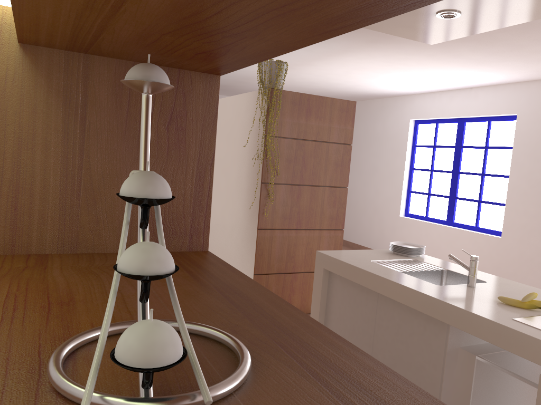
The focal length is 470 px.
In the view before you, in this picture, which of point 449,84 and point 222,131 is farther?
point 449,84

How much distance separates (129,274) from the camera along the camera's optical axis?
0.96 feet

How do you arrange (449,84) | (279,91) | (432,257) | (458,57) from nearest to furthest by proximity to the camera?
(432,257) < (279,91) < (458,57) < (449,84)

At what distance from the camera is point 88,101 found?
62cm

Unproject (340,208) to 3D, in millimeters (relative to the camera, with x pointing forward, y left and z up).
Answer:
(4381, -655, -52)

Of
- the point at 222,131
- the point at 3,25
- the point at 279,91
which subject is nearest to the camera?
the point at 3,25

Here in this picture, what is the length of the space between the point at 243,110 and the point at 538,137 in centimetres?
325

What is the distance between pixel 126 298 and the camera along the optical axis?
0.46 m

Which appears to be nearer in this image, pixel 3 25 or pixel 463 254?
pixel 3 25

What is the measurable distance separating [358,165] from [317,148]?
3871mm

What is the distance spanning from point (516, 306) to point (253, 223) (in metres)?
2.30

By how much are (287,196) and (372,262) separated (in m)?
1.29

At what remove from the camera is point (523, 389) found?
2033 mm

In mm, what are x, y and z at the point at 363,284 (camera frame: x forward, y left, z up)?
(2801, -558, -491)

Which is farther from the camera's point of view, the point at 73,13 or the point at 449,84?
the point at 449,84

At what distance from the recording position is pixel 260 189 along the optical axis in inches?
158

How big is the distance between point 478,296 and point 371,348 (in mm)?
719

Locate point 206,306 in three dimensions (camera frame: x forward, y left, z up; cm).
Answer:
(46, 6, -10)

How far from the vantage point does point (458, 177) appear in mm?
6161

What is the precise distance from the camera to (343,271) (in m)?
2.99

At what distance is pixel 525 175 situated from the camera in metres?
5.21

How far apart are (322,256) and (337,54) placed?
2.38 metres

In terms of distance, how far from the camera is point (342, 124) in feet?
14.0
